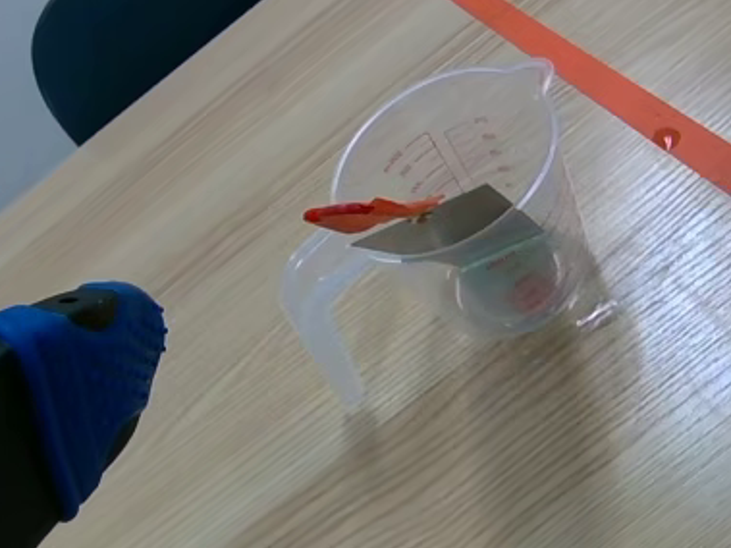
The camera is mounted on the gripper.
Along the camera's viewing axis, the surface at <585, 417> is 11.5 inches out.
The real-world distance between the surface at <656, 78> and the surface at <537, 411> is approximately 7.2 inches.
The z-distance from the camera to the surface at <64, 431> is 3.7 inches.
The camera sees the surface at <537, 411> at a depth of 12.0 inches.
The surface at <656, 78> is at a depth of 14.5 inches.
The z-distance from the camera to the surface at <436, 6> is 19.4 inches.
